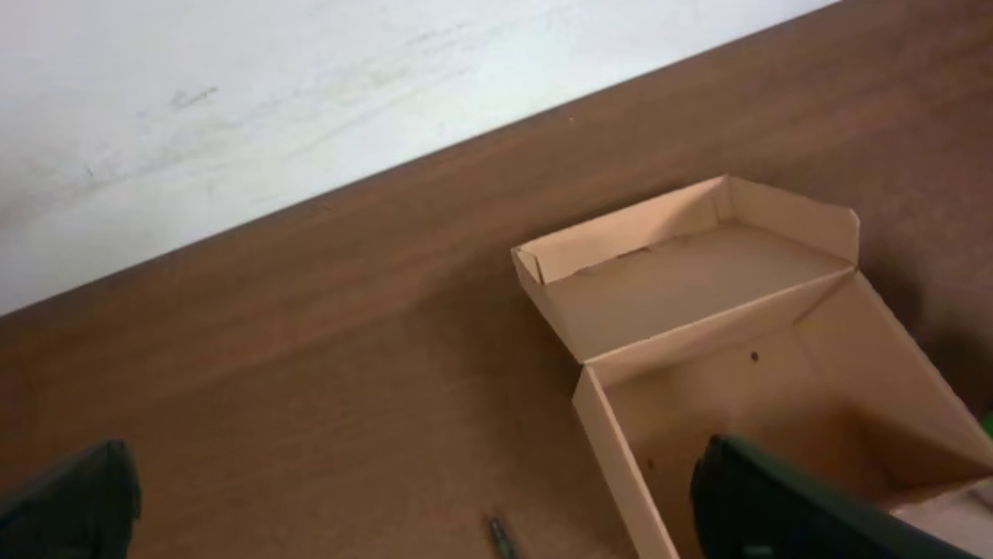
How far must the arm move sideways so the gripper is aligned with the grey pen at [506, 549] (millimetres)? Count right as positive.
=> 62
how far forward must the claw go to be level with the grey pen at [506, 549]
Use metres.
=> 0.220
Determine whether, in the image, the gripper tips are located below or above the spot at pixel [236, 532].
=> above
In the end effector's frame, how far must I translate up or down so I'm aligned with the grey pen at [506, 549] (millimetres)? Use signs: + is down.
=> 307
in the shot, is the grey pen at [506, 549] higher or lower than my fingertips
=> lower
